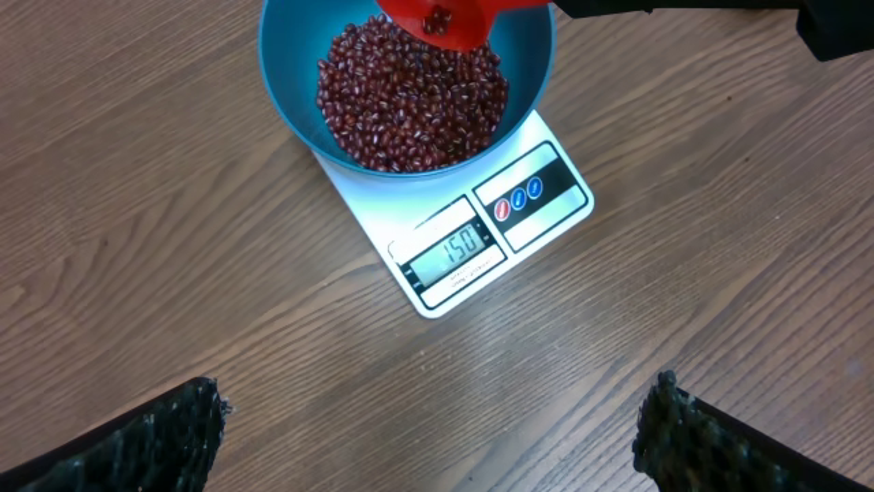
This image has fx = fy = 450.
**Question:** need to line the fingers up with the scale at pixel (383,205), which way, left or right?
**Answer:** Left for the scale at pixel (383,205).

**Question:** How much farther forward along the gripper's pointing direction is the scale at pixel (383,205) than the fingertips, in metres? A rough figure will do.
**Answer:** Around 0.22 metres forward.

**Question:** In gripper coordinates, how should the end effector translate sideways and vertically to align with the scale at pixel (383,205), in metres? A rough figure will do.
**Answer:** It's 0.04 metres left and 0.04 metres down in the gripper's frame.

